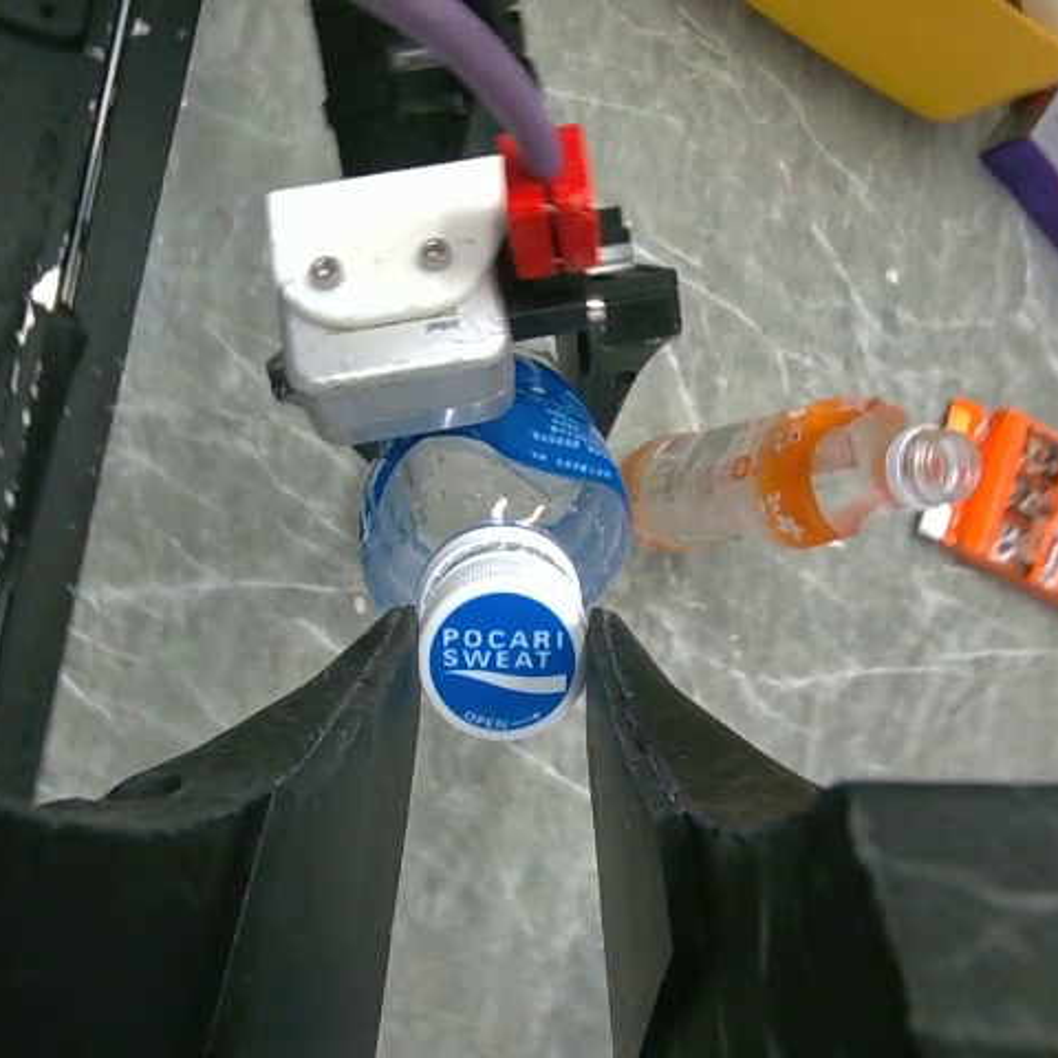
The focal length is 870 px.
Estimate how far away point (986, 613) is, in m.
0.595
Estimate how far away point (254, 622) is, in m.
0.437
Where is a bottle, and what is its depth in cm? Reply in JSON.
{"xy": [796, 479], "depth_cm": 33.6}
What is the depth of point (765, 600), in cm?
53.6
